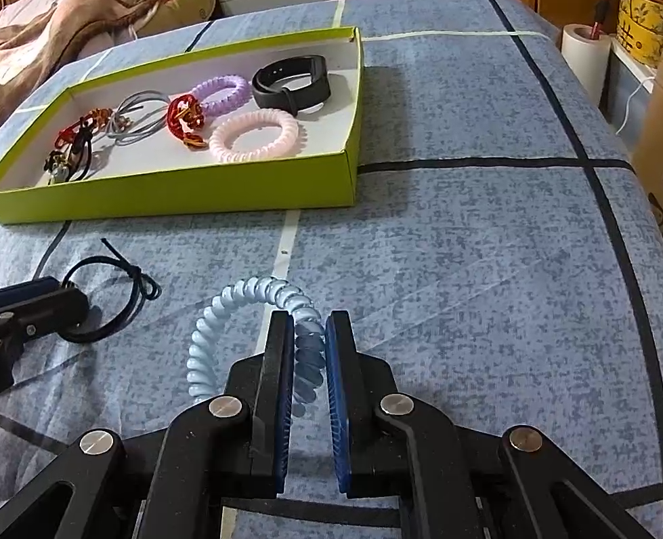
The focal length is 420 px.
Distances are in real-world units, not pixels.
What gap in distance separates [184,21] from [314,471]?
1.340 meters

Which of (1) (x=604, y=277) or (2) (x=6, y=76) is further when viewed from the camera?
(2) (x=6, y=76)

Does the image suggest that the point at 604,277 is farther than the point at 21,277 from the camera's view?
No

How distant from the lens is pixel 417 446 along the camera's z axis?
69 mm

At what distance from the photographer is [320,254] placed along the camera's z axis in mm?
186

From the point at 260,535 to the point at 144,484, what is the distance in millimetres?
73

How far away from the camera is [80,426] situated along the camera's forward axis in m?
0.148

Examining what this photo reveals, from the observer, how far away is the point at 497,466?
0.222ft

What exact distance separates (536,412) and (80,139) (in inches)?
12.50

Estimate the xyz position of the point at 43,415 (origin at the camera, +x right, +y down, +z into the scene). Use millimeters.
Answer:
(-131, 72, 151)

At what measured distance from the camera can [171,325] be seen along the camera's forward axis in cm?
17.5

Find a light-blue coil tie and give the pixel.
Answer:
(234, 307)

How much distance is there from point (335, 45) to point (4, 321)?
26.9 centimetres

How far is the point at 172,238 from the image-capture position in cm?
20.6

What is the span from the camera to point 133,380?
0.160m

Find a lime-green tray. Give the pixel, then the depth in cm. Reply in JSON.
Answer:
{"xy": [187, 191], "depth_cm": 19.7}

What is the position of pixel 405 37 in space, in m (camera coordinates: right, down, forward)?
(0.063, -0.187, 0.300)

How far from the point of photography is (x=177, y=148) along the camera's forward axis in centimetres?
25.3

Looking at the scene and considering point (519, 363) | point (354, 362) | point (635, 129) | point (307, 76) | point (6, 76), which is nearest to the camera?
point (354, 362)
